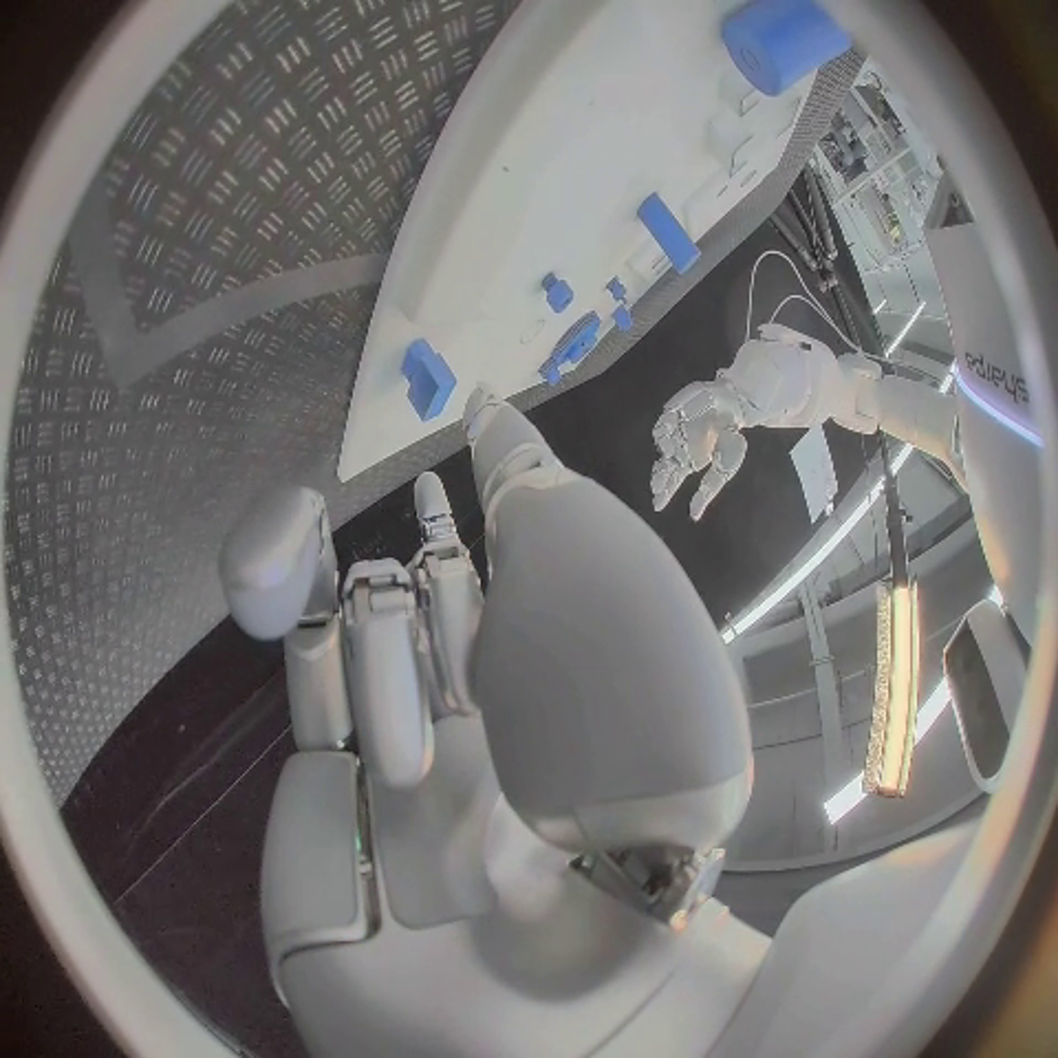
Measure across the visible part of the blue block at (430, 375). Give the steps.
Physical size ≈ 2.0 cm
Endpoints: (409, 388), (447, 365)
Size in the image = √((447 − 409)² + (388 − 365)²) = 44 px
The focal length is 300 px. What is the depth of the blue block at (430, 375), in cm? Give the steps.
Depth = focal length × physical size ÷ size in the image = 300 × 2.0 ÷ 44 = 13.6 cm
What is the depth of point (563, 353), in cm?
28.2
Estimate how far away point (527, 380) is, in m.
0.33
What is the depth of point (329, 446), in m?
0.14
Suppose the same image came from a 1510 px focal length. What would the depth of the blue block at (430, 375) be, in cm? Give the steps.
Depth = focal length × physical size ÷ size in the image = 1510 × 2.0 ÷ 44 = 68.6 cm
